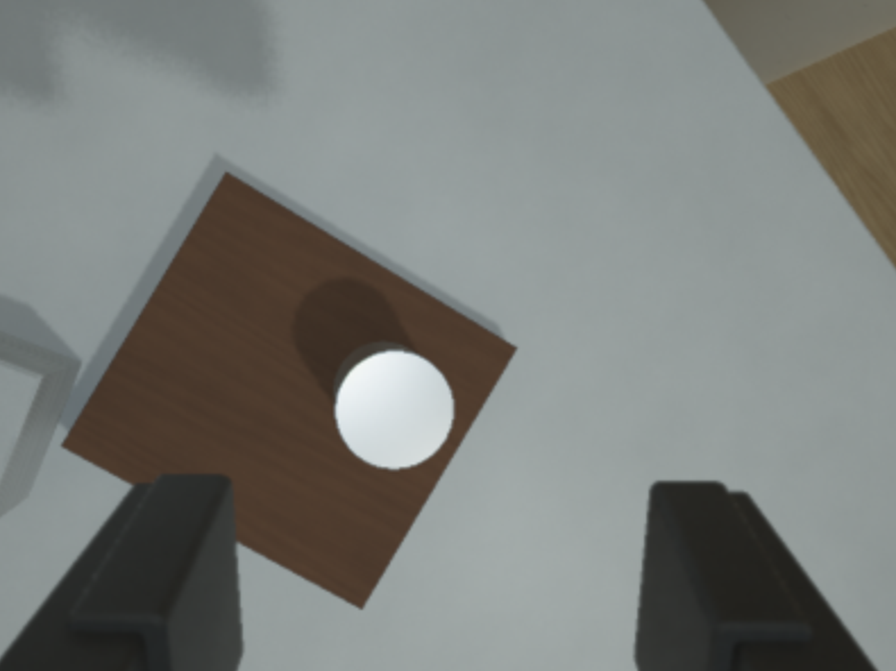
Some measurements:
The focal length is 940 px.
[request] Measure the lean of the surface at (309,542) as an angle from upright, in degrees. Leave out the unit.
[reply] 90
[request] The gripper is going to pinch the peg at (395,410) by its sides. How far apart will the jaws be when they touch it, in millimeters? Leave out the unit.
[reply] 34
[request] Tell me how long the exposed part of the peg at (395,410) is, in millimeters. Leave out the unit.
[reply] 53
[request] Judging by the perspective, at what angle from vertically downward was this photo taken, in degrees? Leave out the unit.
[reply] 9
